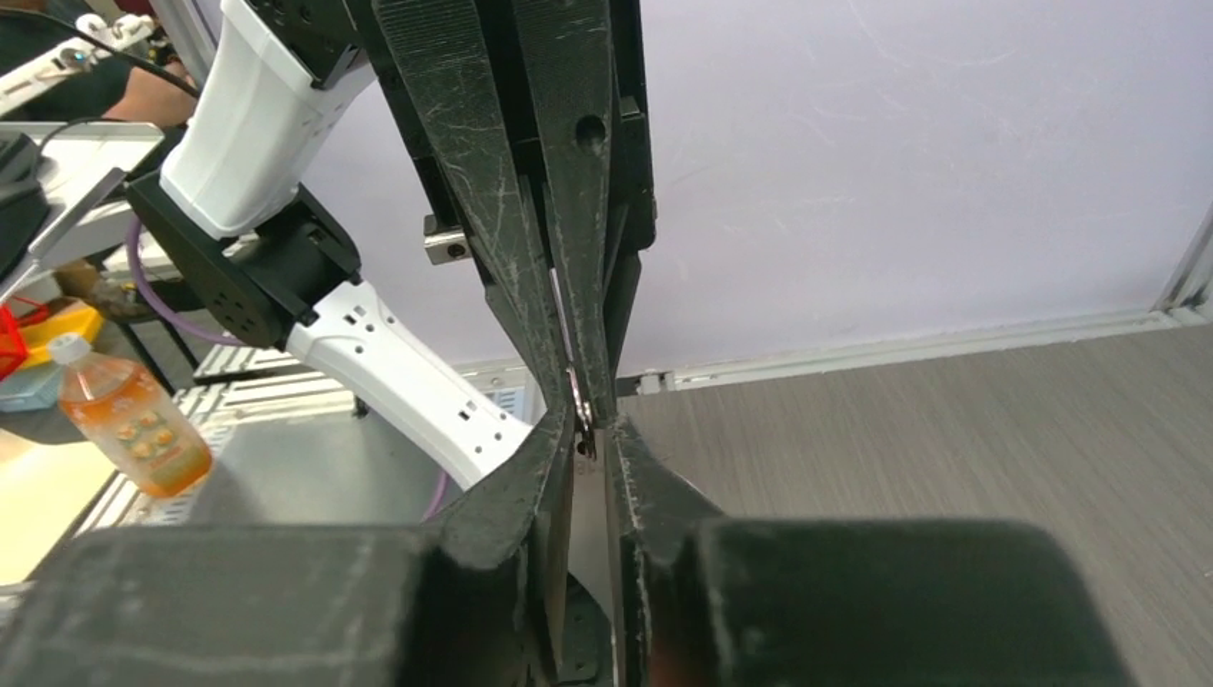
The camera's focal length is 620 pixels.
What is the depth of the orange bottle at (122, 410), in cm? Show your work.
True span ~ 19.8 cm
Edges: (57, 338), (189, 484)
Span in pixels = sqrt((189 - 57)**2 + (484 - 338)**2) = 197 px
Depth = focal length * true span / span in pixels = 620 * 19.8 / 197 = 62.3 cm
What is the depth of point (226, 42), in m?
0.279
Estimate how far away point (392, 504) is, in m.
0.649
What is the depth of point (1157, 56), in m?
0.584
